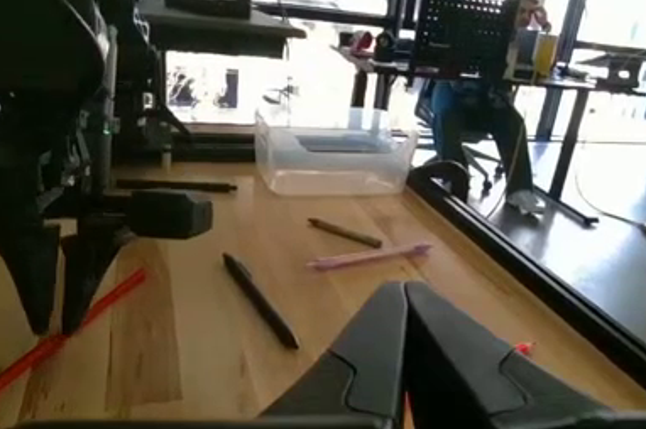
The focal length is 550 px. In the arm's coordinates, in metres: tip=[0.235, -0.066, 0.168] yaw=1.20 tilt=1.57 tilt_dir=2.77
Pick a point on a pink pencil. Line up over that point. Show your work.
Pink pencil: pixel (325, 262)
Going straight down, the gripper lands: below the image
Gap right in the image ≈ -0.017 m
Gap up in the image ≈ 0.369 m
Image right, in the arm's axes = (cos(yaw), sin(yaw)) = (cos(1.20), sin(1.20)) = (0.362, 0.932)
Image up, in the arm's axes = (-sin(yaw), cos(yaw)) = (-0.932, 0.362)
Move = gap right × image right + gap up × image up = -0.017 × (0.362, 0.932) + 0.369 × (-0.932, 0.362) = (-0.350, 0.118) m
New position = tip + move = (0.235, -0.066) + (-0.350, 0.118) = (-0.115, 0.052) m
Distance to move = √((-0.350)² + 0.118²) = 0.369 m
Lined up before the move (within 0.02 m)? 0.369 ≥ 0.02, so no
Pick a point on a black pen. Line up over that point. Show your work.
Black pen: pixel (235, 267)
Going straight down, the gripper lands: below the image
Gap right in the image ≈ -0.094 m
Gap up in the image ≈ 0.334 m
Image right, in the arm's axes = (cos(yaw), sin(yaw)) = (cos(1.20), sin(1.20)) = (0.362, 0.932)
Image up, in the arm's axes = (-sin(yaw), cos(yaw)) = (-0.932, 0.362)
Move = gap right × image right + gap up × image up = -0.094 × (0.362, 0.932) + 0.334 × (-0.932, 0.362) = (-0.345, 0.033) m
New position = tip + move = (0.235, -0.066) + (-0.345, 0.033) = (-0.110, -0.033) m
Distance to move = √((-0.345)² + 0.033²) = 0.347 m
Lined up before the move (within 0.02 m)? 0.347 ≥ 0.02, so no
